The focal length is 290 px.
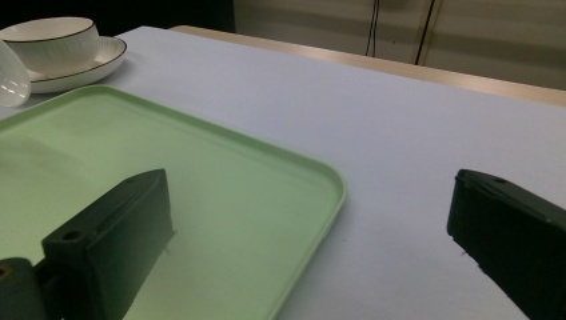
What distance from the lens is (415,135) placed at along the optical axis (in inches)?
11.63

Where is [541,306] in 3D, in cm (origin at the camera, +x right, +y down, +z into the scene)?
(5.6, 3.2, 6.3)

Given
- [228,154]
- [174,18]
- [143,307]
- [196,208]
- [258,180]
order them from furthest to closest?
[174,18]
[228,154]
[258,180]
[196,208]
[143,307]

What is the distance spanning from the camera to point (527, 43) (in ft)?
3.75

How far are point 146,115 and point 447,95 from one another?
364mm

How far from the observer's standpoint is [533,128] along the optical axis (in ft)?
0.97

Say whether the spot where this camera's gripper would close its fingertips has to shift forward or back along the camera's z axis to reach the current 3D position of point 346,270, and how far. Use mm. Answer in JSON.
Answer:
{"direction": "forward", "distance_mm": 75}

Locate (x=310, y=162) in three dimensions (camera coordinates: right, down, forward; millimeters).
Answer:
(24, 2, 254)

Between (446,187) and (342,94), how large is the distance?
0.18 meters

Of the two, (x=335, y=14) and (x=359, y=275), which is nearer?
(x=359, y=275)

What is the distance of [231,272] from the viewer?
0.613 ft

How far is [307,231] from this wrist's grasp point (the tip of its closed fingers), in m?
0.11

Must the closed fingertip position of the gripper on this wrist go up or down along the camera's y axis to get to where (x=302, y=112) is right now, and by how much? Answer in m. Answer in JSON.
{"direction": "up", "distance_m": 0.061}

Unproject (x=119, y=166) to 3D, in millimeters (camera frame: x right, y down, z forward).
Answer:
(-153, 6, 271)

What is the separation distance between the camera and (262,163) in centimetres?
26.6

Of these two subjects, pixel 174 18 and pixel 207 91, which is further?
pixel 174 18

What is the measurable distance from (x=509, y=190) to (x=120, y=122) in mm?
356

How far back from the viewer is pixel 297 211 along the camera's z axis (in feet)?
0.73

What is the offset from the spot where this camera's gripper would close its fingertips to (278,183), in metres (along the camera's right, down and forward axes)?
(-0.012, 0.013, 0.133)

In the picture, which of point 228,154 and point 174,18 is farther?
point 174,18

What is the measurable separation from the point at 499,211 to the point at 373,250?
13.8cm

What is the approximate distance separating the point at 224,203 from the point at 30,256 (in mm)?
138

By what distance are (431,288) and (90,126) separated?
0.36 m

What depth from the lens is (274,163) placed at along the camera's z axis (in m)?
0.27

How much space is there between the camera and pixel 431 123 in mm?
311

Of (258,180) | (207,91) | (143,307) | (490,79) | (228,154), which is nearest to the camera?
(143,307)

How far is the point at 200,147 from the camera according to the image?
288mm
